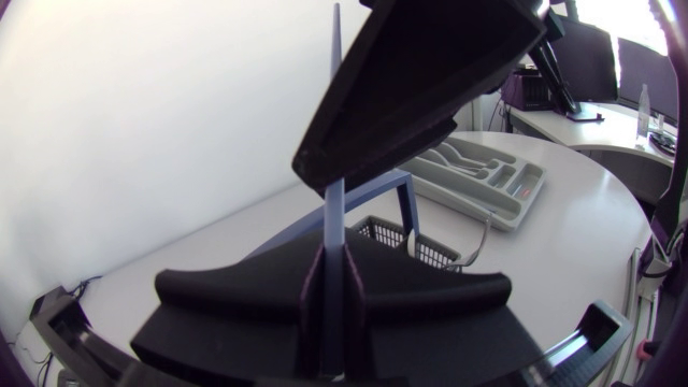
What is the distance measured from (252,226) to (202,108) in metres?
0.342

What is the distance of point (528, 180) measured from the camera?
19.09 inches

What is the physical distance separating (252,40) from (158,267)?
2.189 ft

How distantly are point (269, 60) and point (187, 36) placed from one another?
25.2 cm

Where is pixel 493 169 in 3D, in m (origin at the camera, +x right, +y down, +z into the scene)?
(0.389, -0.015, 0.502)

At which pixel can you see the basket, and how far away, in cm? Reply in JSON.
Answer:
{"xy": [398, 231], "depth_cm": 30.5}

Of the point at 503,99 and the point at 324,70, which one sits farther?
the point at 503,99

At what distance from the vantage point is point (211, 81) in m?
0.559

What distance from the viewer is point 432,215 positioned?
485 millimetres

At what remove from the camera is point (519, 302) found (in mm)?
242

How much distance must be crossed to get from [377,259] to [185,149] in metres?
0.657

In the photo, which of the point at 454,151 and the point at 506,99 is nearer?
the point at 454,151

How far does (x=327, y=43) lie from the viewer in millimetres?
708

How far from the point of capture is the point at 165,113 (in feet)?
1.678

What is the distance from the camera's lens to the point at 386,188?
0.746ft

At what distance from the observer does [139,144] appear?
19.23 inches

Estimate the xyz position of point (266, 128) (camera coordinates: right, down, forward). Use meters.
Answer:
(-0.196, -0.137, 0.681)

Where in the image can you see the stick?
[334,209]

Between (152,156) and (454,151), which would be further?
(454,151)
